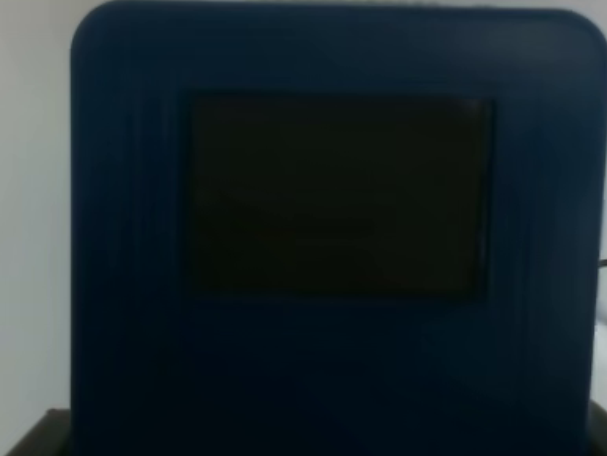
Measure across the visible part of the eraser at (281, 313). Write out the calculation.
Real size ≈ 5.4 cm
Edges: (72, 313), (595, 315)
Apparent size = √((595 − 72)² + (315 − 313)²) = 523 px
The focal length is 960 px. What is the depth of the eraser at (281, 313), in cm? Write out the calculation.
Distance from the camera = focal length × real size ÷ apparent size = 960 × 5.4 ÷ 523 = 9.9 cm
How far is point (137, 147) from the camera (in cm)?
9.6
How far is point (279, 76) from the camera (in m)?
0.096
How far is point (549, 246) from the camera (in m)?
0.098
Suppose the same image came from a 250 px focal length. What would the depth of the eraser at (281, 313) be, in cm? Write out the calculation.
Distance from the camera = focal length × real size ÷ apparent size = 250 × 5.4 ÷ 523 = 2.6 cm
